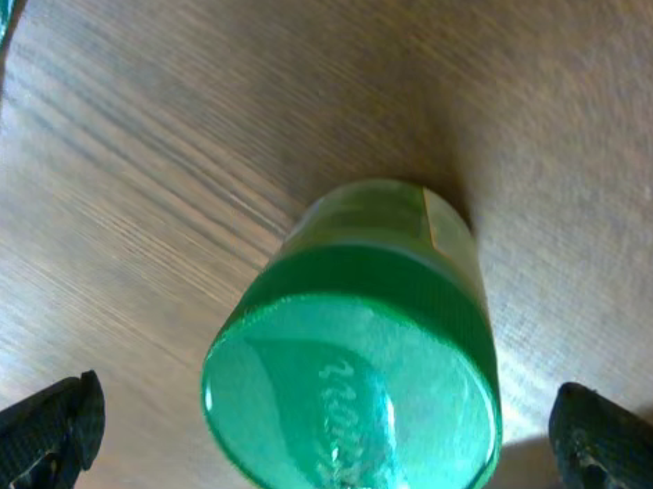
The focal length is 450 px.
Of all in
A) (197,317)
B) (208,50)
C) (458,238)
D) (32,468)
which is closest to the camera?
(32,468)

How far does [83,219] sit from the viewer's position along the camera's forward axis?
0.195 metres

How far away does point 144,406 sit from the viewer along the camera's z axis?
0.236 meters

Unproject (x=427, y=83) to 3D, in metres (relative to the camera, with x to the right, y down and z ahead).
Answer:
(0.032, -0.052, 0.144)

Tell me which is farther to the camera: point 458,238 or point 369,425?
point 458,238

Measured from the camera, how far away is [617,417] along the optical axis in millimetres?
76

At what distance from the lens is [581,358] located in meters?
0.171

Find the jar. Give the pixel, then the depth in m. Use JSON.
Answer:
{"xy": [352, 376], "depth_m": 0.089}

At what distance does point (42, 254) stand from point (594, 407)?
223 millimetres

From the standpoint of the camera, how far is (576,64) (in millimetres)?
134

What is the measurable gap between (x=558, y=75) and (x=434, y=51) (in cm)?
3.7

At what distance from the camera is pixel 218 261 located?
0.618 ft

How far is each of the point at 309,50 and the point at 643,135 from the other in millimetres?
107

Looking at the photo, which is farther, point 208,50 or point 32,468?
point 208,50

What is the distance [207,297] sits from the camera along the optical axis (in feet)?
0.648

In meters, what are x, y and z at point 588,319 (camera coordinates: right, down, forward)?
(0.094, 0.027, 0.164)

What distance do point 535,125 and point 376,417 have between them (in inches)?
4.13

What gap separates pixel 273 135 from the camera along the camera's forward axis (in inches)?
6.38
